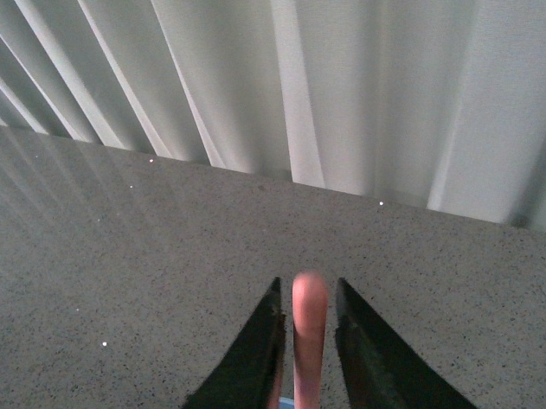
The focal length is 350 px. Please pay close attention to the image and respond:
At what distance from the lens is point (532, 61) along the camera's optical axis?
0.278 m

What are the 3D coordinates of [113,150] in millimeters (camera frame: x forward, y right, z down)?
(720, -333, -112)

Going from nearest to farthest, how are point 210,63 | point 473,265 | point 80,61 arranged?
point 473,265, point 210,63, point 80,61

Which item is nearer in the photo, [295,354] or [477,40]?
[295,354]

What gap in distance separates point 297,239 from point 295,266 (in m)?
0.045

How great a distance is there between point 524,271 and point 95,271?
517 mm

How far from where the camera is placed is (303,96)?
39.9 cm

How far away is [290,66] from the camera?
37.6cm

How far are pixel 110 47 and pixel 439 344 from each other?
1.755 ft

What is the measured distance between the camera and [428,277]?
14.38 inches

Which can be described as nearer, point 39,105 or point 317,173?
point 317,173

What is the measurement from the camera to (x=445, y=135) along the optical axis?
14.43 inches

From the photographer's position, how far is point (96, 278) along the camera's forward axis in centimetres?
46.0

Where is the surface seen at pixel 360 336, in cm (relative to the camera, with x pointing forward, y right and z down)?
(7.6, 1.9, 2.9)

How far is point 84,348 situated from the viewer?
383mm

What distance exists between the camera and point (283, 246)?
17.42 inches

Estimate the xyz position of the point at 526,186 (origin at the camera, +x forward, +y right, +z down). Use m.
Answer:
(0.386, 0.287, -0.021)

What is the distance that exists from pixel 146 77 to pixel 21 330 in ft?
1.241

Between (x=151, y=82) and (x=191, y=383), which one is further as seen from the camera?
(x=151, y=82)

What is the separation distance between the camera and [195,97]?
19.27 inches

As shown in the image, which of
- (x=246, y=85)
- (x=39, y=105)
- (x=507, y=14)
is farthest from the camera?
(x=39, y=105)

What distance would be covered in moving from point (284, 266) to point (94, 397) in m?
0.238

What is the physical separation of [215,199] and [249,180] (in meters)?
0.065
